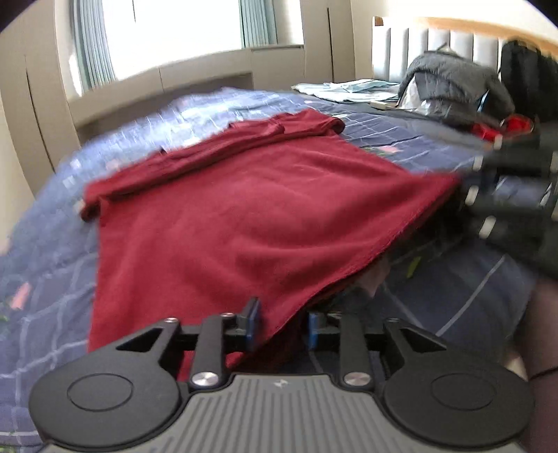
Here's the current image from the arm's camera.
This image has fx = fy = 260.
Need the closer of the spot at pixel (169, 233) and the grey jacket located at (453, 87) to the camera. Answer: the spot at pixel (169, 233)
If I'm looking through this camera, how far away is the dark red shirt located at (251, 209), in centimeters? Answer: 26.1 cm
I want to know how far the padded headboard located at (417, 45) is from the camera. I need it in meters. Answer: 1.113 m
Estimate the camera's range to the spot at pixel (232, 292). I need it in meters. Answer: 0.184 m
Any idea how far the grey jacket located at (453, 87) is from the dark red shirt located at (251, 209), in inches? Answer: 30.5 in
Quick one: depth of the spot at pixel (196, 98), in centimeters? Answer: 108.6 cm
